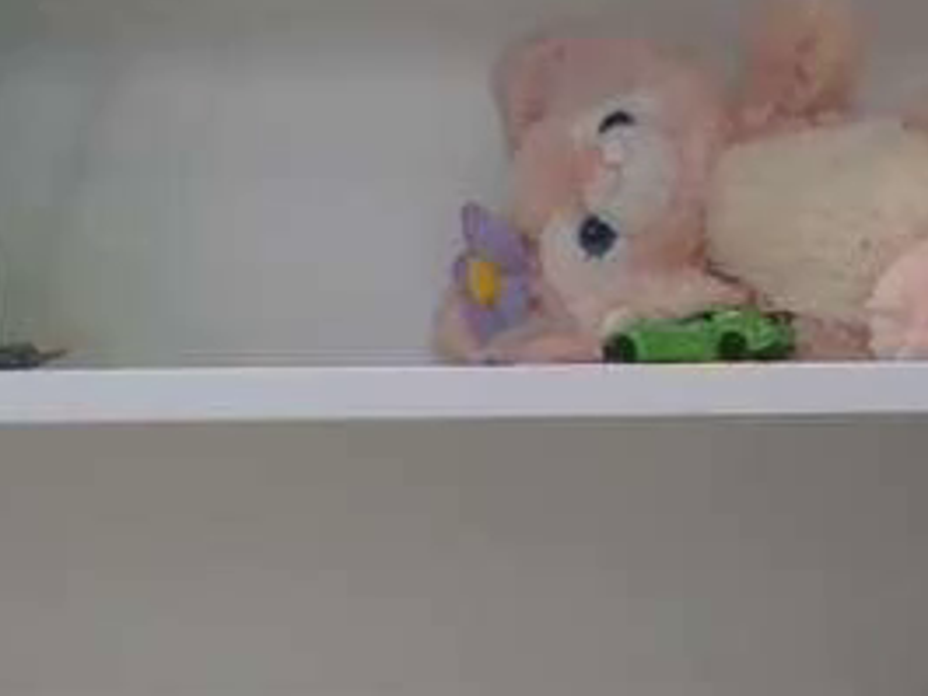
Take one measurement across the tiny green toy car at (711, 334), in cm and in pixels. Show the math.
Real span ≈ 7.4 cm
Edge pixels: (614, 334), (793, 334)
Span in pixels = 793 − 614 = 179 px
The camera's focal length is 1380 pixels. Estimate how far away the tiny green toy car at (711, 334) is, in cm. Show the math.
Distance = focal length × real span / span in pixels = 1380 × 7.4 / 179 = 57.1 cm
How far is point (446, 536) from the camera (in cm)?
72.5
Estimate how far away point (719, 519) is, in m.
0.73
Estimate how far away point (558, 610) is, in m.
0.73
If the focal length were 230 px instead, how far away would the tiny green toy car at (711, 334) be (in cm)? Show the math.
Distance = focal length × real span / span in pixels = 230 × 7.4 / 179 = 9.5 cm
